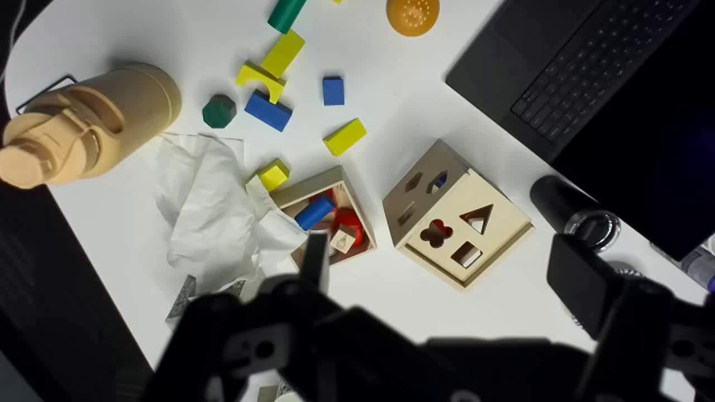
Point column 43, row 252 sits 63.8 in from the camera.
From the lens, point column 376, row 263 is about 28.9 in away.
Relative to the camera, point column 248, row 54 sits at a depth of 22.2 in.
